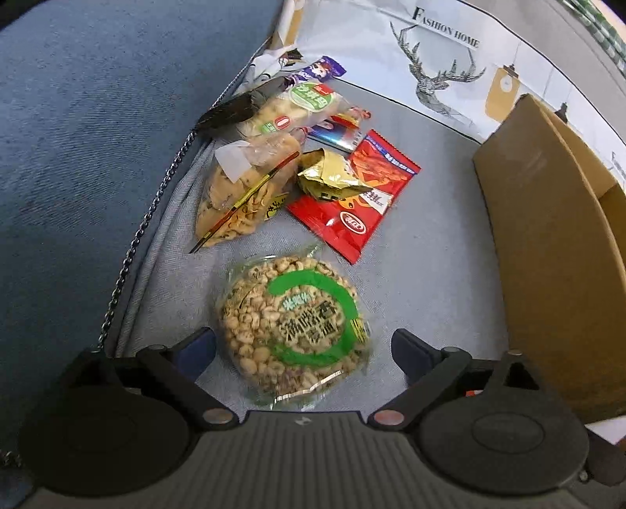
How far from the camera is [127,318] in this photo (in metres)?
0.140

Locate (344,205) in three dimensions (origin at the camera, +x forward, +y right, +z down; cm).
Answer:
(22.2, 3.1, -4.3)

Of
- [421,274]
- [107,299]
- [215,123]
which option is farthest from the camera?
[421,274]

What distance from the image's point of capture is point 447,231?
25.3cm

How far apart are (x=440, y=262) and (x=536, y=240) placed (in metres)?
0.104

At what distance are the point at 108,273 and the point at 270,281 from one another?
3.24 inches

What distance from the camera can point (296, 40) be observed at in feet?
1.194

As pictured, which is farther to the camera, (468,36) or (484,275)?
(468,36)

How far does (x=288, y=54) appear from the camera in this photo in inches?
14.57

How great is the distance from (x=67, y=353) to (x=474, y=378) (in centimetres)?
14.8

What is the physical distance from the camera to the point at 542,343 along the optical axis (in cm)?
17.5

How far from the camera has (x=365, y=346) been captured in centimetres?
14.4

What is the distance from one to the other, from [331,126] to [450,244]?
0.537ft

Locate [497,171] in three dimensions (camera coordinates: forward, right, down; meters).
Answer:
(0.282, 0.231, -0.108)

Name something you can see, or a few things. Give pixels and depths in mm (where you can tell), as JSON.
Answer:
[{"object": "gold wrapper", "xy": [329, 176], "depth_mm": 151}, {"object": "green ring label", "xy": [294, 327]}, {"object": "long red packet", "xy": [352, 196]}, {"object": "metal chain", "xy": [137, 235]}]

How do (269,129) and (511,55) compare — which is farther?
(511,55)

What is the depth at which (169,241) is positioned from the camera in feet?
0.567

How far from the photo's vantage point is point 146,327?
142 millimetres
